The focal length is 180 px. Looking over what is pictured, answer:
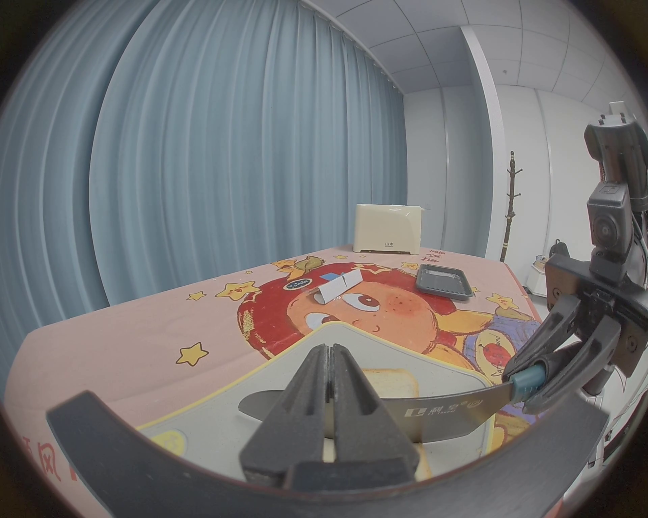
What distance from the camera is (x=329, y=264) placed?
0.459m

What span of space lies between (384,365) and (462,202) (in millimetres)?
2921

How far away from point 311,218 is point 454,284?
1007 mm

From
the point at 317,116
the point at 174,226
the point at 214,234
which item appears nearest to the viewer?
the point at 174,226

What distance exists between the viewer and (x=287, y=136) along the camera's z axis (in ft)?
3.012

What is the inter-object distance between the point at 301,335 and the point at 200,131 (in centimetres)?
94.1

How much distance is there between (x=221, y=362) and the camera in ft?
0.483

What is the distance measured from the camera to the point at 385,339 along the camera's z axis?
0.188 m

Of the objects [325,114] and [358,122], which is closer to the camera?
[325,114]

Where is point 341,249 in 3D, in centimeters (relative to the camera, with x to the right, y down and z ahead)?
(6.6, -2.7, 62.1)

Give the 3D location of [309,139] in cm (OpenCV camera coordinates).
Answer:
(-9.0, -79.1, 103.9)

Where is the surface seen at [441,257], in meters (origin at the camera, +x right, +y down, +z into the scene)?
(0.388, 0.001, 0.508)

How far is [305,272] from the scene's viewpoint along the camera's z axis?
403 mm

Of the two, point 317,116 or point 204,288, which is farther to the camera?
point 317,116

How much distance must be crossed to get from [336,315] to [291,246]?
2.965ft

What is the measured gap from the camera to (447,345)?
164 millimetres

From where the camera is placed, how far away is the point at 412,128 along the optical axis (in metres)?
2.233

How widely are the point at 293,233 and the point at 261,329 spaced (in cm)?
91.3

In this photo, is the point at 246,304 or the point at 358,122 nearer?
the point at 246,304

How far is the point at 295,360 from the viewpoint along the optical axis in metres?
0.156

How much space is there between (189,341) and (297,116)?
48.78 inches

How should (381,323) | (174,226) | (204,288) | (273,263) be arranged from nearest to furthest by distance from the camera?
(381,323)
(204,288)
(273,263)
(174,226)

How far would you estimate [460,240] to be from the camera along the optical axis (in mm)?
2237
